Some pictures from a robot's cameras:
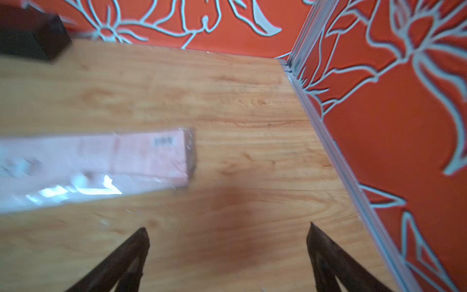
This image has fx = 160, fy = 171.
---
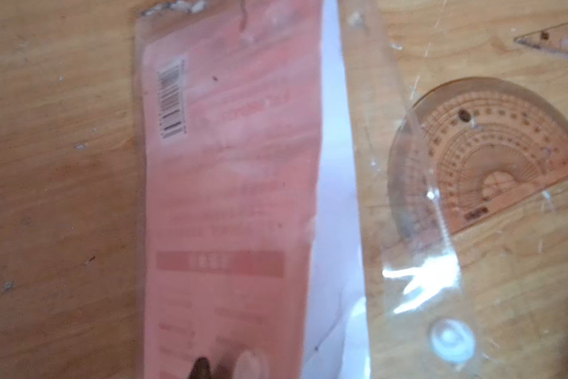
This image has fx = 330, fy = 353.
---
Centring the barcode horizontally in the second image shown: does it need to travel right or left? right
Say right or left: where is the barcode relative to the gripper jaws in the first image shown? left
